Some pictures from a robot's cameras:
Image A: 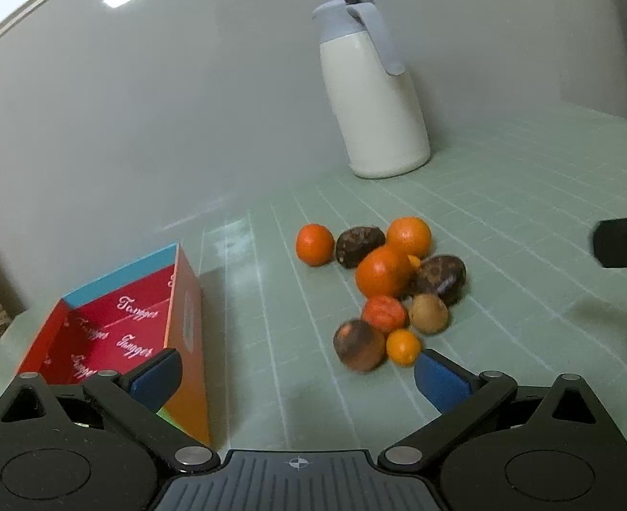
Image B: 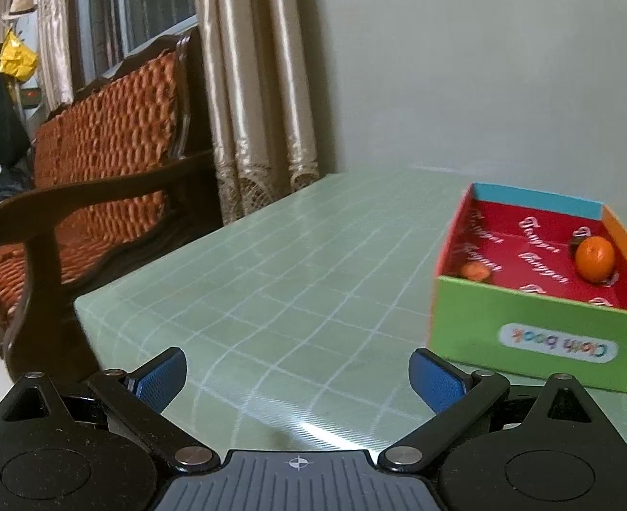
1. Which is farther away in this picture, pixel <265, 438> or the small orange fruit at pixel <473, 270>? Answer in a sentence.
The small orange fruit at pixel <473, 270> is farther.
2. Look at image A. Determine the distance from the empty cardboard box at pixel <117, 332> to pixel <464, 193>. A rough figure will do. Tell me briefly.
42 cm
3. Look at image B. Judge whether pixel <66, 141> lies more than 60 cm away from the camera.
Yes.
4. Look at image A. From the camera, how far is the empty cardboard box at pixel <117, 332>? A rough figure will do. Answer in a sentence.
The empty cardboard box at pixel <117, 332> sits about 35 cm away.
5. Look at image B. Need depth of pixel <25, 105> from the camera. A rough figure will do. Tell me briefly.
About 157 cm from the camera.
